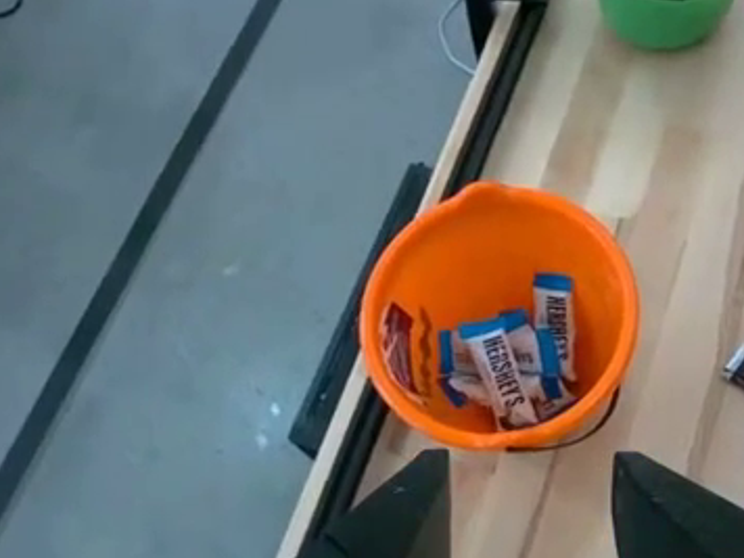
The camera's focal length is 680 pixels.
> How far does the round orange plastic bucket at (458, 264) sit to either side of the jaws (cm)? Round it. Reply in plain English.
Maybe 2 centimetres left.
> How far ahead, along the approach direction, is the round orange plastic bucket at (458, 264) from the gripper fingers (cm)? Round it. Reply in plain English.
38 centimetres or so.
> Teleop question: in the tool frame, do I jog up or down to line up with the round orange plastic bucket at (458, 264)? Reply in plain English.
The gripper should go down.
